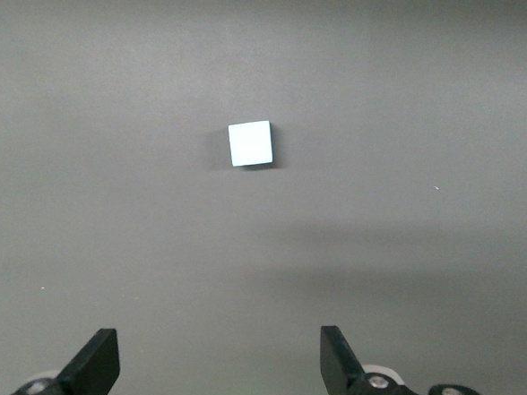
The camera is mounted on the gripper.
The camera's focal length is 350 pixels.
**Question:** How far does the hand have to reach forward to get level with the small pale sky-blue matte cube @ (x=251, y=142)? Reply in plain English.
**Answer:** The remaining forward travel before the fingers are even with the small pale sky-blue matte cube @ (x=251, y=142) is 38.2 centimeters.

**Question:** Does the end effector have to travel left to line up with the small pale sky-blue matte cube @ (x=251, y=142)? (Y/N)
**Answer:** N

